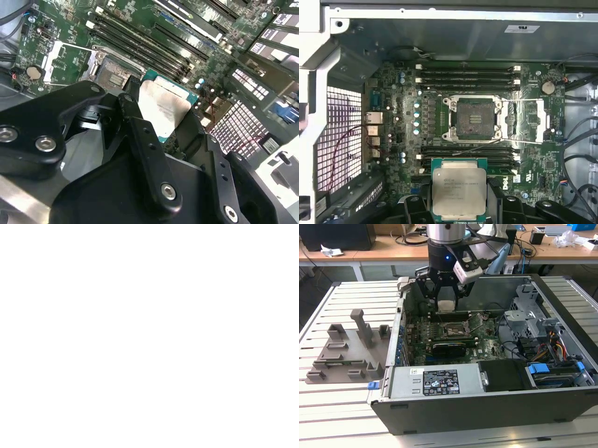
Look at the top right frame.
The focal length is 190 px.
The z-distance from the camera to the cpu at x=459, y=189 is 15 centimetres.
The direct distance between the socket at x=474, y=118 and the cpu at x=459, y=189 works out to 16 centimetres.
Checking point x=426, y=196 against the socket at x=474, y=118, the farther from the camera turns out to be the socket at x=474, y=118.
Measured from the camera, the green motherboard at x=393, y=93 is 29 centimetres away.
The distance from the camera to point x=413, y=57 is 28 centimetres.
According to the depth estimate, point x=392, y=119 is 29 centimetres from the camera.
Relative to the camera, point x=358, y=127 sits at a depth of 25 centimetres.
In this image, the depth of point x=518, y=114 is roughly 29 centimetres.
